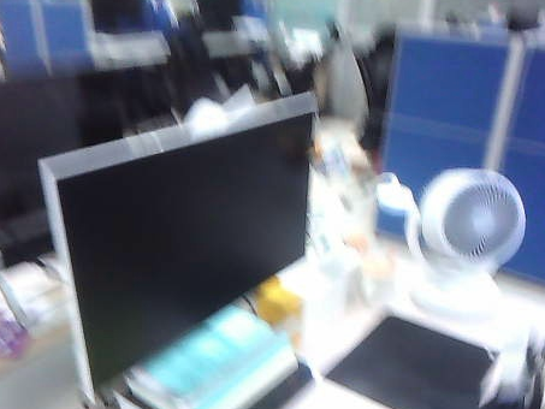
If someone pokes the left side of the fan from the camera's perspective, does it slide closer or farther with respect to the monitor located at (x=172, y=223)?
Farther

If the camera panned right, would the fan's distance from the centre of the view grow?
No

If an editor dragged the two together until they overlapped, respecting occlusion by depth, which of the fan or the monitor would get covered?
The fan

